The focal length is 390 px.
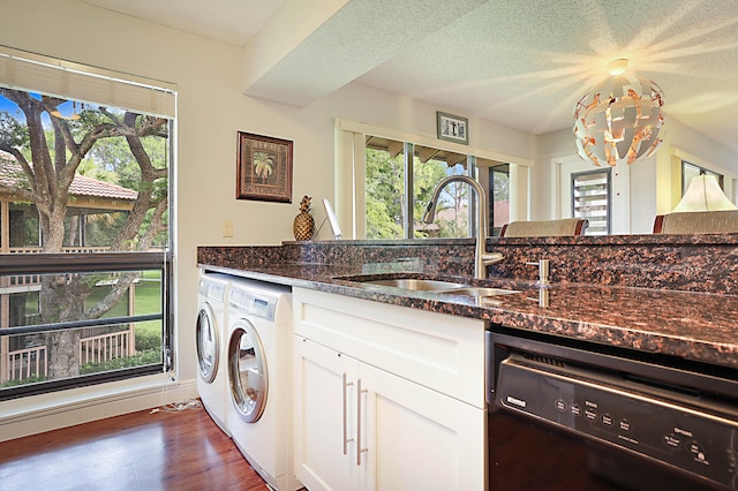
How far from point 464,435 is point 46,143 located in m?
2.56

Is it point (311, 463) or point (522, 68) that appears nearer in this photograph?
point (311, 463)

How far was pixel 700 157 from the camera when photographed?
4477mm

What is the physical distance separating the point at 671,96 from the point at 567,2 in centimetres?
210

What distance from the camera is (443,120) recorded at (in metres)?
3.88

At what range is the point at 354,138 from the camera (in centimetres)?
325

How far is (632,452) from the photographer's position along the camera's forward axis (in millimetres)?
575

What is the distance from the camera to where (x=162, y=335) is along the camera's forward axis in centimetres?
250

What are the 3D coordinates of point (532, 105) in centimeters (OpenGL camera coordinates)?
(161, 138, -389)

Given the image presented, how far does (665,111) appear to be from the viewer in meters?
3.93

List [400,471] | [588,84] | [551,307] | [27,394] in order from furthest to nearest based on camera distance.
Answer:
[588,84] → [27,394] → [400,471] → [551,307]

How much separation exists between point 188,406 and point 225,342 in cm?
82

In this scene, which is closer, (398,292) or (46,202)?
(398,292)

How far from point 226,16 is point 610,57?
8.85ft

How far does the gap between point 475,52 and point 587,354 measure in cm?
269

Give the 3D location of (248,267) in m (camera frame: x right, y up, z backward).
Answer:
(-0.64, -0.12, -2.10)

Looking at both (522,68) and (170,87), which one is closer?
(170,87)

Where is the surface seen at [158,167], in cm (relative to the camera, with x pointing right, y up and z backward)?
(-133, 49, -249)

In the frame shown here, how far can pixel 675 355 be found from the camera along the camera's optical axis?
546 mm

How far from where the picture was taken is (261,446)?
1.56 meters

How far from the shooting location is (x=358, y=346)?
116 centimetres

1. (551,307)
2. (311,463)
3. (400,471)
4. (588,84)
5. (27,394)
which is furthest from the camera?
(588,84)

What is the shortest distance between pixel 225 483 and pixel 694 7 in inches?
136
